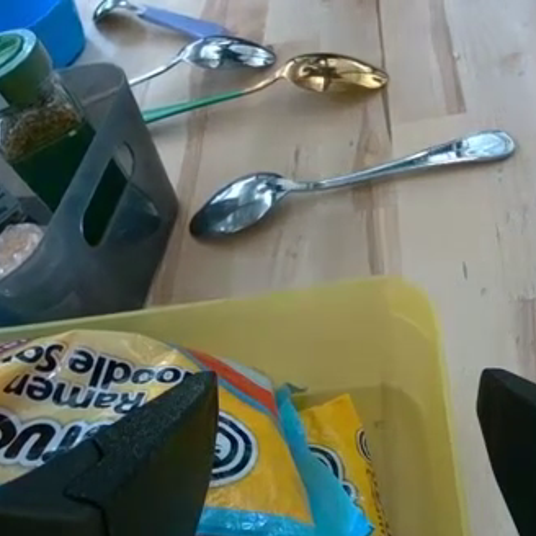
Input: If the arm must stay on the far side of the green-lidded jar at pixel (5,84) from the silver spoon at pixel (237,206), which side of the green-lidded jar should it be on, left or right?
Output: left
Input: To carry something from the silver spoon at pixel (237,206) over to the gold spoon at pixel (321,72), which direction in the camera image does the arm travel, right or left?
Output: right
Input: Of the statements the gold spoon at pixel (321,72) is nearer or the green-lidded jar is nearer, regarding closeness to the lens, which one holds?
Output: the green-lidded jar is nearer
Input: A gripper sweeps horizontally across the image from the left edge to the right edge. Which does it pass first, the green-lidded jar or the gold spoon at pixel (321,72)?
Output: the green-lidded jar
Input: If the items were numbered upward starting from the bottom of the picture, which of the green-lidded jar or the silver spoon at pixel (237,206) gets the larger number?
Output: the green-lidded jar
